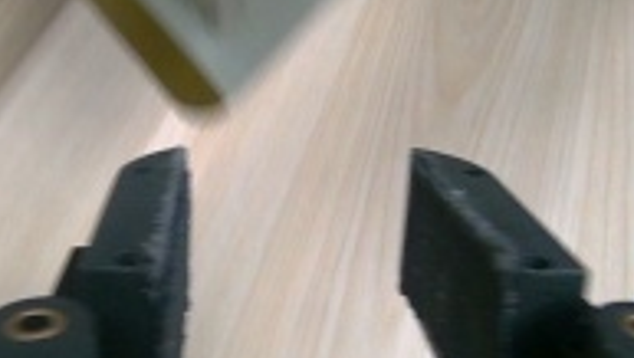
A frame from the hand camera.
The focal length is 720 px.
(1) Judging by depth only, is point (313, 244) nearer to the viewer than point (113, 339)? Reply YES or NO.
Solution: NO
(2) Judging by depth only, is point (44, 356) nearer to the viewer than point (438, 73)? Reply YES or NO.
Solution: YES
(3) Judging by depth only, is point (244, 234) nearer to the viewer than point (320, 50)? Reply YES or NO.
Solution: YES
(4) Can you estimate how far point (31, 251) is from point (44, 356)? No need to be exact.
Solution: 12 cm
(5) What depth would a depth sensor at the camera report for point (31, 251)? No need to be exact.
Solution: 17 cm
